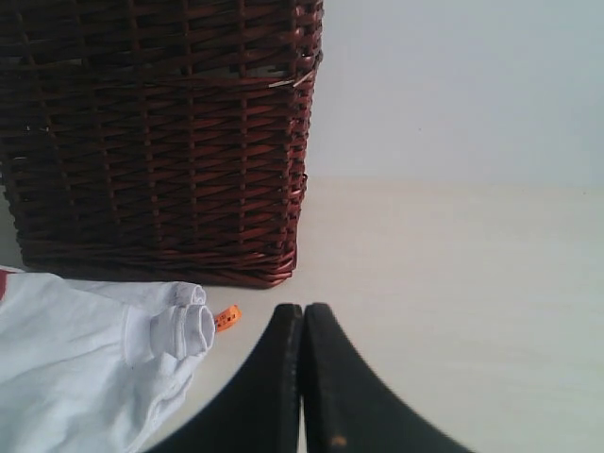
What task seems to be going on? Possibly handling laundry
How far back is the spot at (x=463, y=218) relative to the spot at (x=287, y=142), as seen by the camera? 7.7 inches
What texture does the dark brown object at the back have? It has a woven wicker texture.
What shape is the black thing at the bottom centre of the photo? It tapers upward to a narrow point, like a spike.
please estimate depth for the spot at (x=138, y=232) 16.8 inches
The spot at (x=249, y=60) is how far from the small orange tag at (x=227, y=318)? 8.4 inches
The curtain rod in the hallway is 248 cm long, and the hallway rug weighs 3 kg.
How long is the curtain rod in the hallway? The curtain rod in the hallway is 248 cm long.
